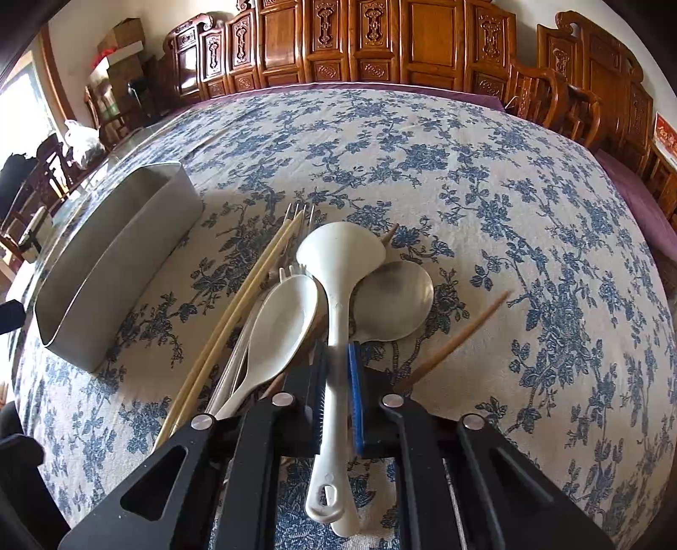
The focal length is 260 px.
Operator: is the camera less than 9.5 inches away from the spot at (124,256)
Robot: yes
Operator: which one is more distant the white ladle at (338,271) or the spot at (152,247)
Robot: spot at (152,247)
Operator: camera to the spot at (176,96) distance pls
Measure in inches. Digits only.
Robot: 45.1
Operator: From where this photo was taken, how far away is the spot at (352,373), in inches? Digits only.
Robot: 3.8
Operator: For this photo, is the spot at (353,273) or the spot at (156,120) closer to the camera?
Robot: spot at (353,273)
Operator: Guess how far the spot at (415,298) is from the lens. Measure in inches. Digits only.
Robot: 5.6
